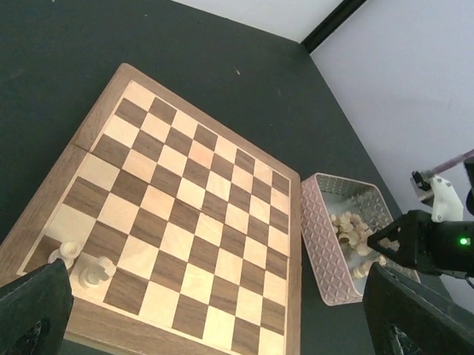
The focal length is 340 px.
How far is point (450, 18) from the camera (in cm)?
65.3
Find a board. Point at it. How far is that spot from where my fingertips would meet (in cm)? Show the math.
Where the fingertips would meet: at (219, 285), depth ≈ 9.6 cm
Board: at (159, 191), depth ≈ 32.8 cm
Forward = object depth − fingertip depth = 32.8 − 9.6 = 23.2 cm
Right of the fingertips ≈ -5.7 cm
Down from the fingertips ≈ -1.1 cm
Distance = √(forward² + right² + down²) = √(23.2² + (-5.7)² + (-1.1)²) = 23.9 cm
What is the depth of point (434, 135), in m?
0.682
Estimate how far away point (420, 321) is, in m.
0.069
